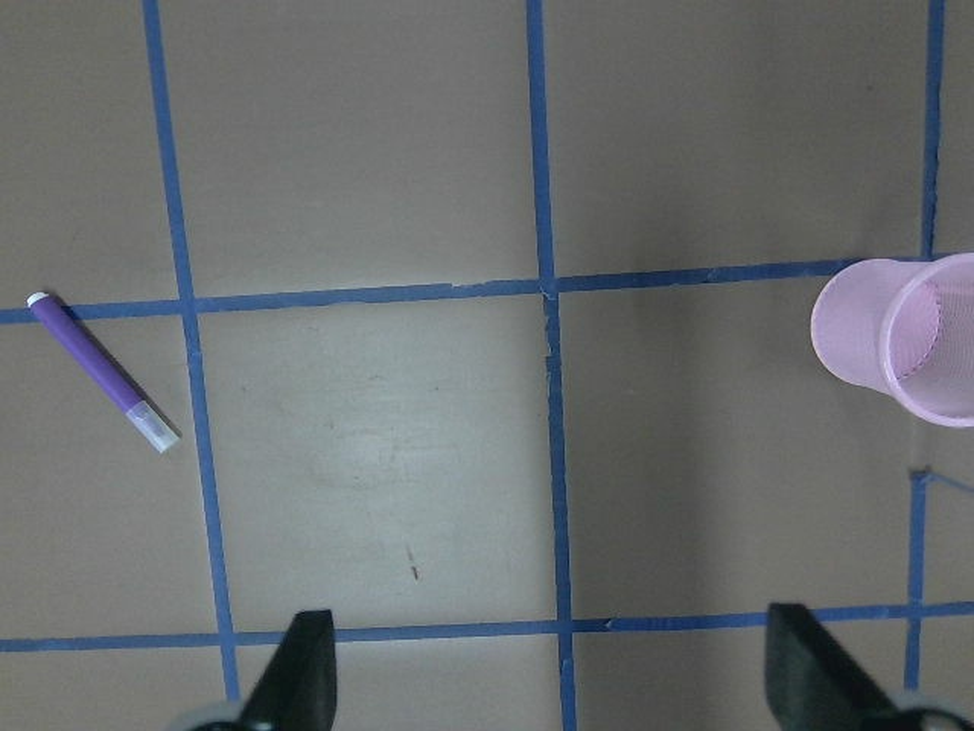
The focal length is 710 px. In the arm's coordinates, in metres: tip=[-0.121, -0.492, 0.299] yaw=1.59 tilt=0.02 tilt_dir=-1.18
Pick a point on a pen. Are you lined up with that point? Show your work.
Pen: at (46, 308)
Going straight down, the gripper lands at: (523, 396)
Offset right in the picture ~ -0.315 m
Offset up in the picture ~ 0.066 m
Picture right, in the arm's axes = (cos(yaw), sin(yaw)) = (cos(1.59), sin(1.59)) = (-0.019, 1.000)
Picture up, in the arm's axes = (-sin(yaw), cos(yaw)) = (-1.000, -0.019)
Move = offset right * picture right + offset up * picture up = -0.315 * (-0.019, 1.000) + 0.066 * (-1.000, -0.019) = (-0.060, -0.316) m
Target = tip + move = (-0.121, -0.492) + (-0.060, -0.316) = (-0.181, -0.808) m
Length of the move = sqrt((-0.060)**2 + (-0.316)**2) = 0.322 m
Lined up (within 0.02 m)? 0.322 >= 0.02, so no
